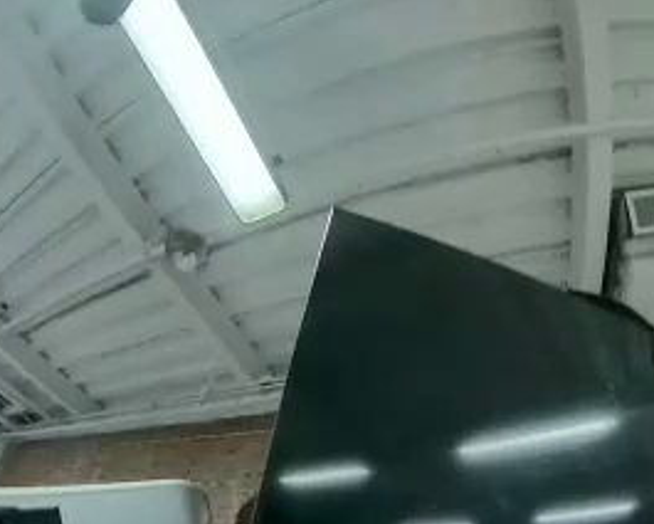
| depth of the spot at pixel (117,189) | 1.798 metres. |
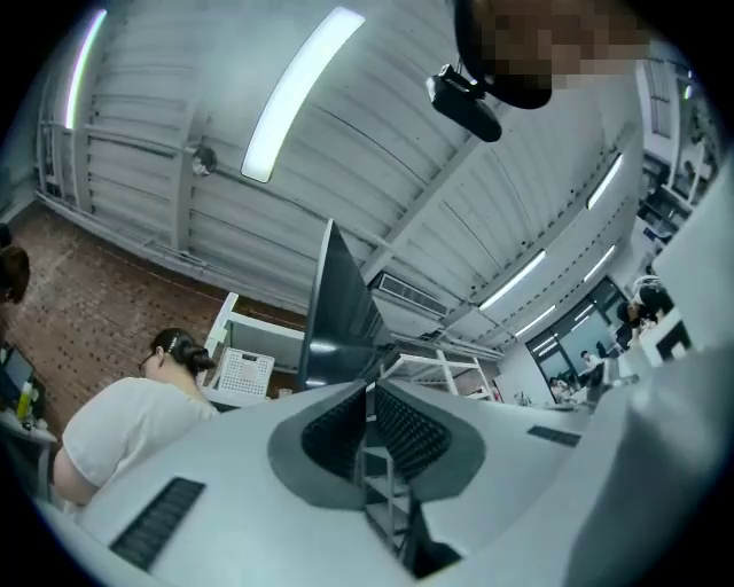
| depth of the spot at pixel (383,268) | 2.088 metres. |
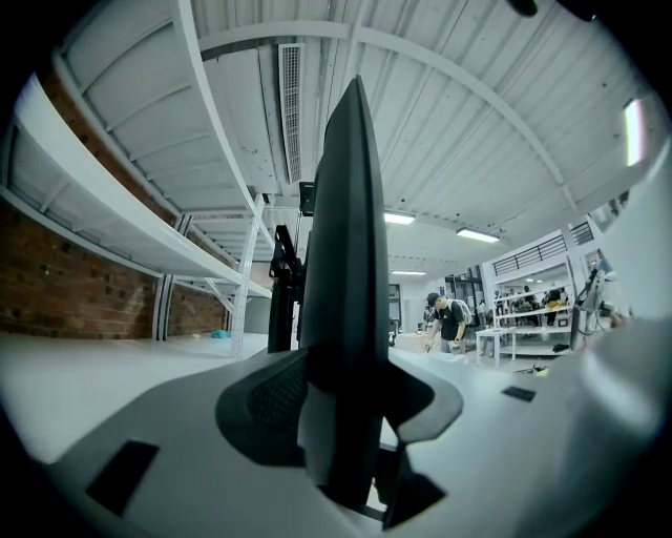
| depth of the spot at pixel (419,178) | 1.775 metres. |
